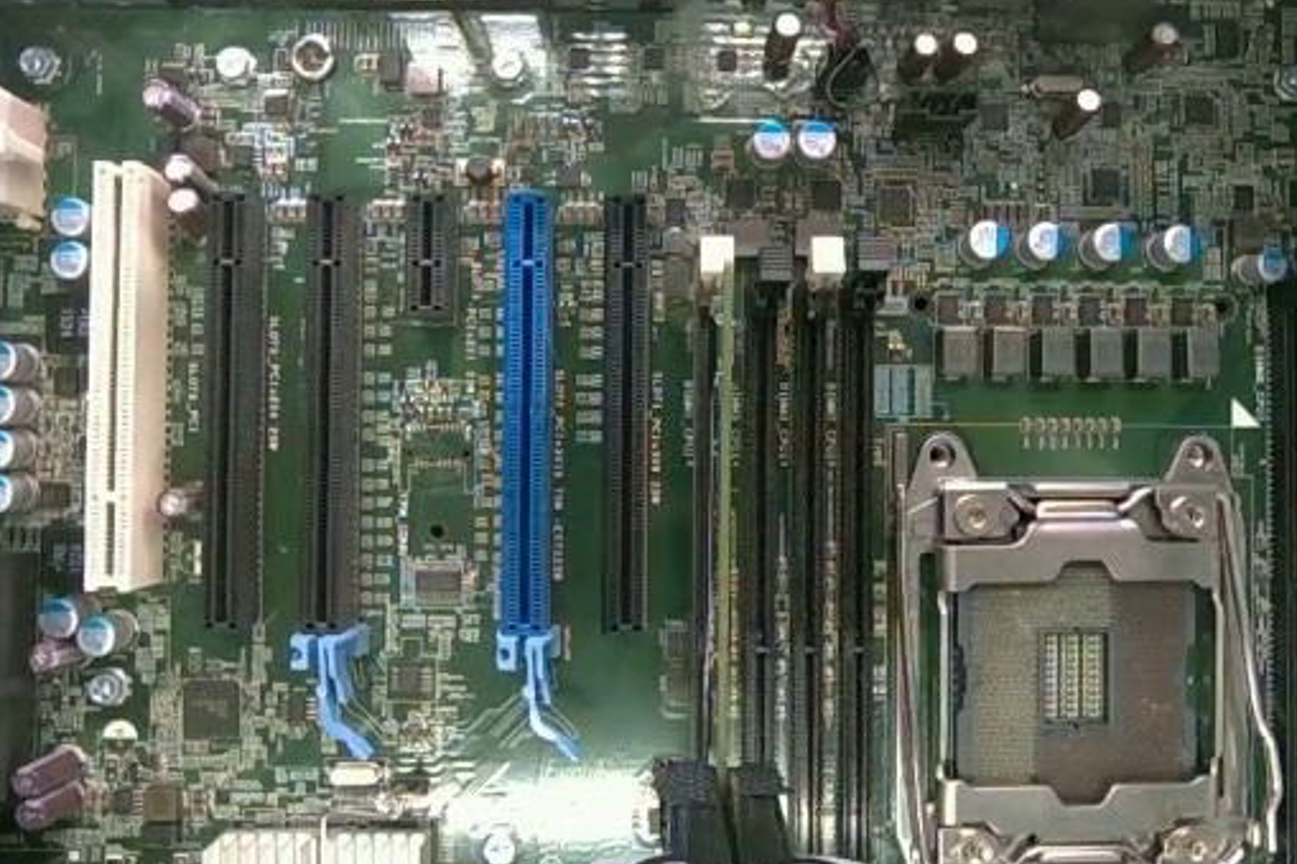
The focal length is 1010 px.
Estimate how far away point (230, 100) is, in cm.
21.6
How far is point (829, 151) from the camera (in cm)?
21.0
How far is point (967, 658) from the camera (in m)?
0.213
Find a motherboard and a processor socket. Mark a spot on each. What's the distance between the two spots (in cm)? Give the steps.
Motherboard: pixel (714, 383), depth ≈ 21.5 cm
Processor socket: pixel (1076, 689), depth ≈ 21.4 cm
Offset in the image plane ≈ 10.1 cm
Depth offset = 21.5 − 21.4 = 0.1 cm
Straight-line distance = √(offset in the image plane² + depth offset²) = √(10.1² + 0.1²) = 10.1 cm
